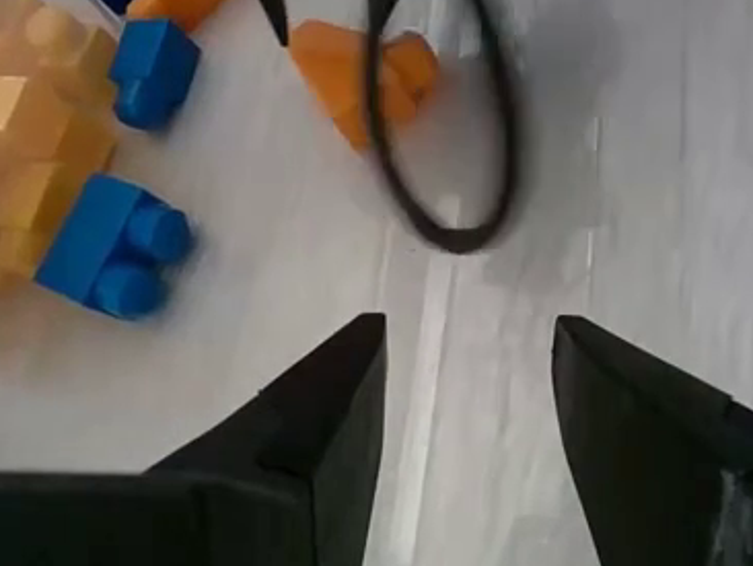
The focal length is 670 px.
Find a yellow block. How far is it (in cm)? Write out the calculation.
Location: (42, 184)
Edges: (24, 230), (50, 163)
Size in pixels = √((50 - 24)² + (230 - 163)²) = 72 px
Actual size ≈ 3.7 cm
Depth = focal length · actual size / size in pixels = 670 · 3.7 / 72 = 34.4 cm
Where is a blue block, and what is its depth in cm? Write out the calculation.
Location: (124, 235)
Edges: (88, 307), (149, 193)
Size in pixels = √((149 - 88)² + (307 - 193)²) = 129 px
Actual size ≈ 6.2 cm
Depth = focal length · actual size / size in pixels = 670 · 6.2 / 129 = 32.2 cm
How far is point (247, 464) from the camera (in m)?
0.061
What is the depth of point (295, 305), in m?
0.312
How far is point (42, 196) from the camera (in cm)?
34.3
